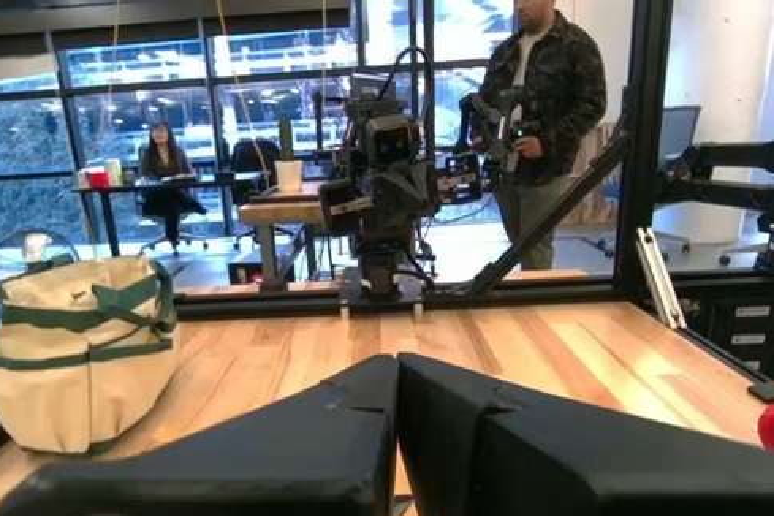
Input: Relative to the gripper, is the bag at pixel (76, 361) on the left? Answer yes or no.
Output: yes
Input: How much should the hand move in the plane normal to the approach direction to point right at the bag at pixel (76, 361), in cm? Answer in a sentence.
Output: To line the gripper up with the bag at pixel (76, 361) in its own frame, it should move 23.1 cm to the left and 14.0 cm down.
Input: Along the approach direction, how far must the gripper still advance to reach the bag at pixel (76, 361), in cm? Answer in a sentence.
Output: For the fingertips to be even with the bag at pixel (76, 361), the arm must advance 27.1 cm.
